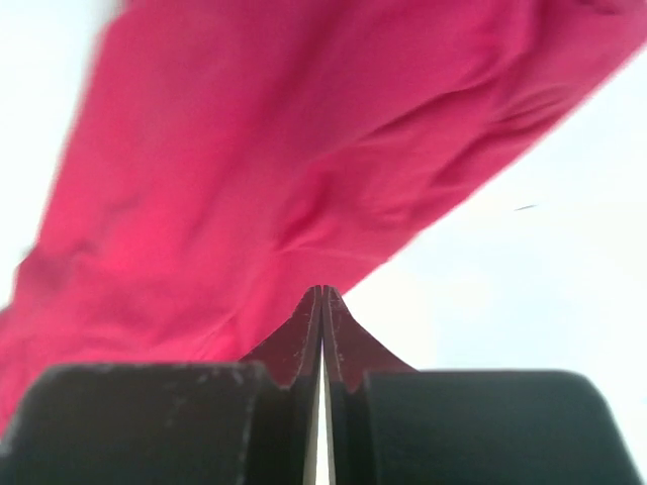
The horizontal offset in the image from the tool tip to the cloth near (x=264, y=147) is 2.9 centimeters to the left.
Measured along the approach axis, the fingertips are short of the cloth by 8.6 centimeters.
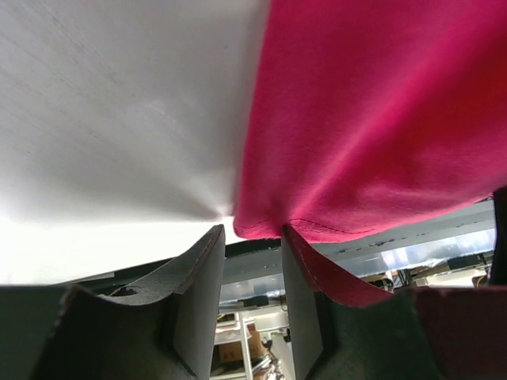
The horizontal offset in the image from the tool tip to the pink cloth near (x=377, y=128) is 3.5 centimeters to the right.
